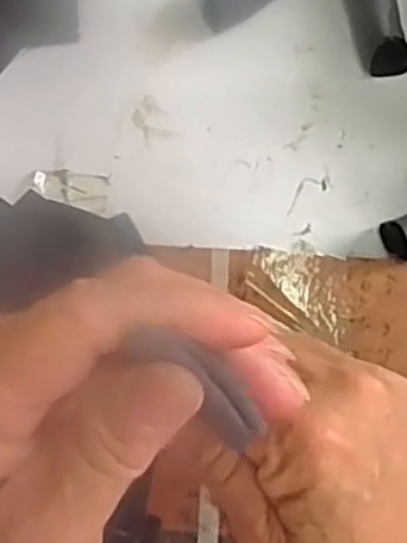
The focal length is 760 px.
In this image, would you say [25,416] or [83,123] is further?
[83,123]

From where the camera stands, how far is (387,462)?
22.8cm

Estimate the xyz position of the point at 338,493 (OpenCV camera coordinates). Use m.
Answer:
(0.036, 0.058, 0.217)

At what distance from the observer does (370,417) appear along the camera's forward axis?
22.9 cm

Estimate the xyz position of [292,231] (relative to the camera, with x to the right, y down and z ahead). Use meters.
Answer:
(0.049, -0.023, 0.419)

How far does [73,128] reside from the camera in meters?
0.430

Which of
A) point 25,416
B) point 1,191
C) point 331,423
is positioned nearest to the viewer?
point 25,416

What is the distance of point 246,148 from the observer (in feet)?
1.408

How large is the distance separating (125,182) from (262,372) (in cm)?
25.9

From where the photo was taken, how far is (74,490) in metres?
0.165

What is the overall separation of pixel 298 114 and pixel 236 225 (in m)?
0.077

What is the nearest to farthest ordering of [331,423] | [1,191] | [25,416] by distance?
1. [25,416]
2. [331,423]
3. [1,191]

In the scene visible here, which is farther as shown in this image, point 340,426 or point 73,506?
point 340,426

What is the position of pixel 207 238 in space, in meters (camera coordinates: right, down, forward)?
(0.002, -0.018, 0.413)

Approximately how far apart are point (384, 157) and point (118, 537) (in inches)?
9.55

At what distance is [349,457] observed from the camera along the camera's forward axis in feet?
0.721

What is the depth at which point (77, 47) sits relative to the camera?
0.440 metres

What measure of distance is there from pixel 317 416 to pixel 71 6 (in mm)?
324

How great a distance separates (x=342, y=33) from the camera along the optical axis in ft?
1.472

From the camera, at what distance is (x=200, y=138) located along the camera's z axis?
0.430m

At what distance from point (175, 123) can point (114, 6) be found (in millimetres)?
88

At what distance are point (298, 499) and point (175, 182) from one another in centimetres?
23.6

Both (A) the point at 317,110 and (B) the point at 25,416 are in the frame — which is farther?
(A) the point at 317,110
